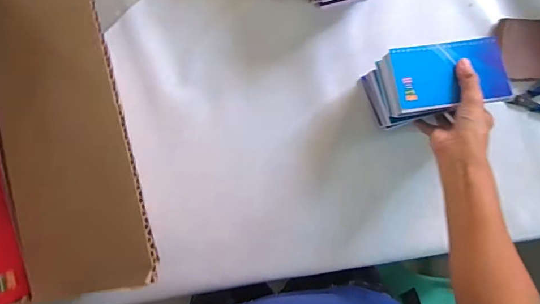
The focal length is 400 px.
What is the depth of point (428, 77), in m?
0.486
